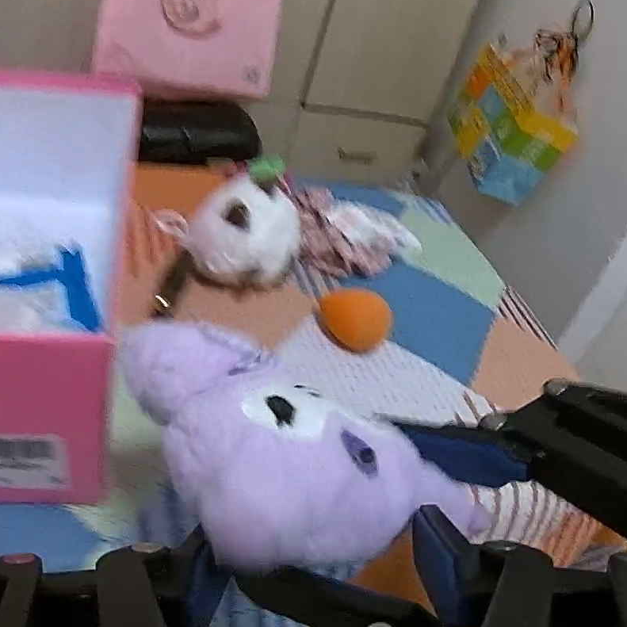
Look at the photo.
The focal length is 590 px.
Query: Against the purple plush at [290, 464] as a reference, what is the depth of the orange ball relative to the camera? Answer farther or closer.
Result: Farther.
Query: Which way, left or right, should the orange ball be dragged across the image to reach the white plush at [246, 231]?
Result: Left.
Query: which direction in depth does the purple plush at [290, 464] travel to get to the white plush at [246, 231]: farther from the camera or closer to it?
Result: Farther.
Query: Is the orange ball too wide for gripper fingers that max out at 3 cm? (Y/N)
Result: Y.
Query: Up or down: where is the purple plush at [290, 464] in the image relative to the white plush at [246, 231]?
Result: Down.
